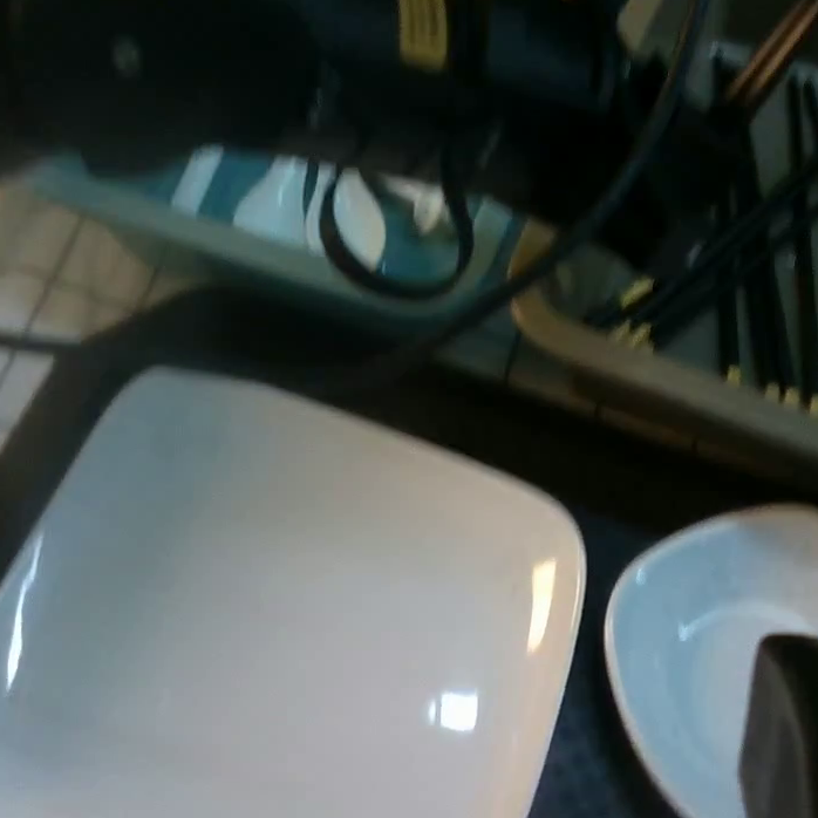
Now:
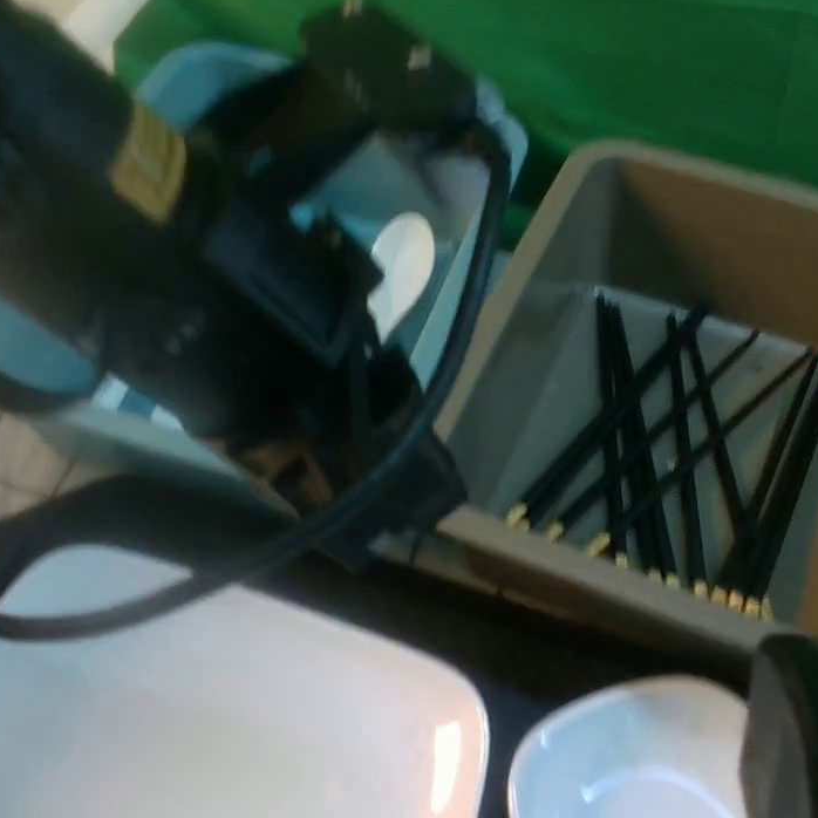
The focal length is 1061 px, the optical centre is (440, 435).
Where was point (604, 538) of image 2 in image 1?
[714, 348]
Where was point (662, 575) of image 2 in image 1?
[780, 390]
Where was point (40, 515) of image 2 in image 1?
[129, 329]
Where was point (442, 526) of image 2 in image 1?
[541, 342]
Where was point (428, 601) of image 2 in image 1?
[524, 419]
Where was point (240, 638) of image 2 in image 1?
[335, 456]
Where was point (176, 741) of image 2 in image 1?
[277, 557]
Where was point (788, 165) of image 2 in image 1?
out of view
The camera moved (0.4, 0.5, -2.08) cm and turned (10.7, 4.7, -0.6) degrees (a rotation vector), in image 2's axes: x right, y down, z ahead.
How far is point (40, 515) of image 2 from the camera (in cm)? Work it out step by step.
Same point in image 1: (129, 329)
Lens distortion: small
Corrected for the turn = (129, 329) rotated by (-10.7, -4.7, 0.6) degrees = (32, 524)
Disparity in y = 524 - 515 = 9 px, too small to triangulate
Depth by eye ≈ 52.5 cm
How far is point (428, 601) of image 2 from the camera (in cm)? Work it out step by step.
Same point in image 1: (524, 419)
Lens distortion: small
Corrected for the turn = (524, 419) rotated by (-10.7, -4.7, 0.6) degrees = (436, 619)
Disparity in y = 619 - 601 = 18 px
Pixels from centre = 619 - 435 = 184 px
Depth = (focal length × move down - pixels from centre × move ahead) / disparity = (1061 × 0.5 - 184 × (-2.08)) / 18 = (530.5 - (-382.72)) / 18 = 913.22 / 18 = 50.7 cm
